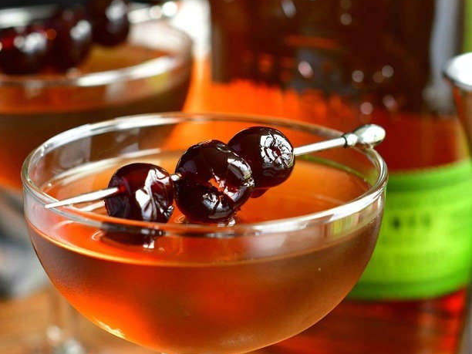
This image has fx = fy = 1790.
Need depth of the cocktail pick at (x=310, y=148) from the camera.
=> 45.9 centimetres
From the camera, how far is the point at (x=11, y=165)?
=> 55.8 centimetres
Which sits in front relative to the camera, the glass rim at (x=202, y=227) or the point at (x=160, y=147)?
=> the glass rim at (x=202, y=227)
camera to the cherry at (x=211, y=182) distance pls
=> 42.7 centimetres
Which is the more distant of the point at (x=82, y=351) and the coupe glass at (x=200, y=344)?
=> the point at (x=82, y=351)
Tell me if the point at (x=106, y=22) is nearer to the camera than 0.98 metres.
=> yes
